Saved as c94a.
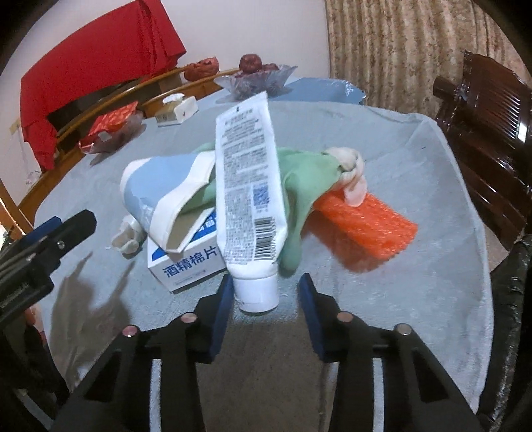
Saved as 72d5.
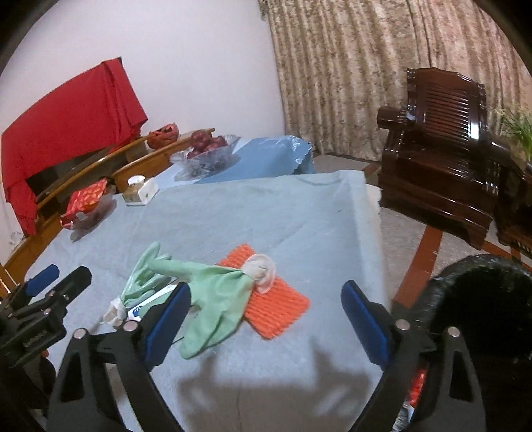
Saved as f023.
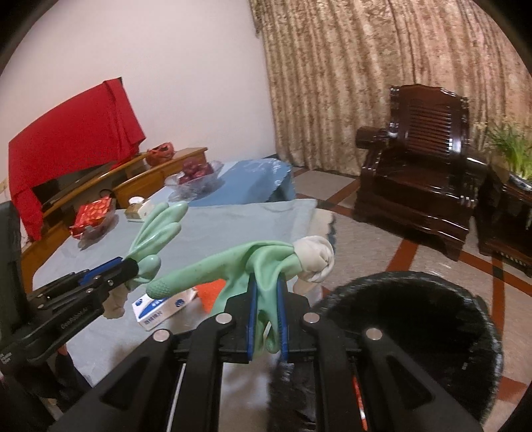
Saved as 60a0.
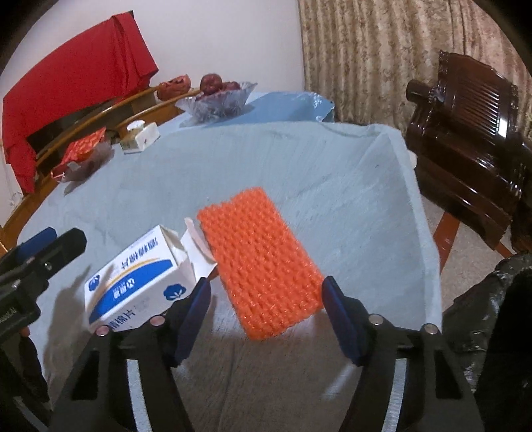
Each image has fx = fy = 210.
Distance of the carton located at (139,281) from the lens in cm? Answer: 12.3
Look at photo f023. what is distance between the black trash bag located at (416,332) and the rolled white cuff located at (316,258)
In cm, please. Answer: 31.5
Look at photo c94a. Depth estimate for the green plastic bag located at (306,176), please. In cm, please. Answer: 11.6
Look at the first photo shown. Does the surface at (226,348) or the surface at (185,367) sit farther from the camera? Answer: surface at (226,348)
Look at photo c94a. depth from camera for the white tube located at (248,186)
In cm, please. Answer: 11.7
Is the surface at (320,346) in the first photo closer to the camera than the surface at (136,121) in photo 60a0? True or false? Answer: True.
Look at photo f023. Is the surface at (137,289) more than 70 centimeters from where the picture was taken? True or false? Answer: False.
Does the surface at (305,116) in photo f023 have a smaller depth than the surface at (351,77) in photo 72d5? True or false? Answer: False.
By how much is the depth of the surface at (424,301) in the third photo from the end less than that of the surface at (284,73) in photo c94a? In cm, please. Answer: 32.0
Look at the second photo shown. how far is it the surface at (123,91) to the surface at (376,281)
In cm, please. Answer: 157.4
